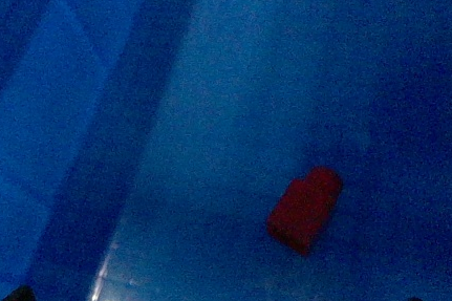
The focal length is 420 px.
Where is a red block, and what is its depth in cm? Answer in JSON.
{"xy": [300, 216], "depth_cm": 27.1}
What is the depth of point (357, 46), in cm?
34.5
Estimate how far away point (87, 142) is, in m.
0.363
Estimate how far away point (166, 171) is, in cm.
33.8
